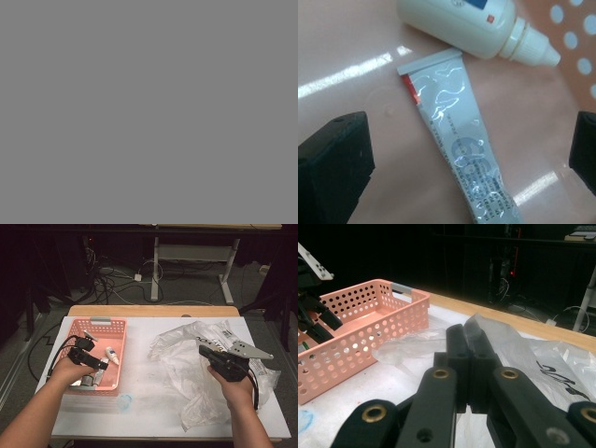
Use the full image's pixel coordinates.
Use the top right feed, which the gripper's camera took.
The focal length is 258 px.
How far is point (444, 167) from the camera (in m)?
0.138
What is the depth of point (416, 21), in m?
0.122
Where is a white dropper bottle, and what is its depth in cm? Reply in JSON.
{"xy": [473, 21], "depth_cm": 11.3}
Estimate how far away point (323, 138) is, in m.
0.078
